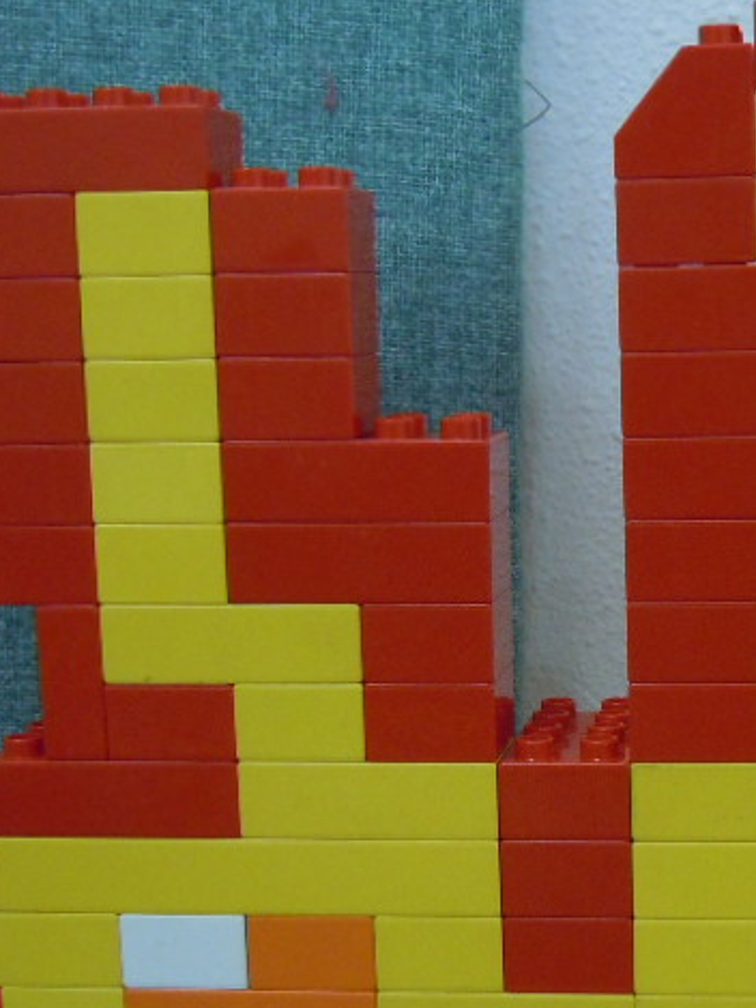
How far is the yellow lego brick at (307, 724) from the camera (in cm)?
53.9
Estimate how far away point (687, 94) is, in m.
0.486
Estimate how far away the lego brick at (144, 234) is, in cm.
51.8
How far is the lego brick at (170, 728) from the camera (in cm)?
54.3
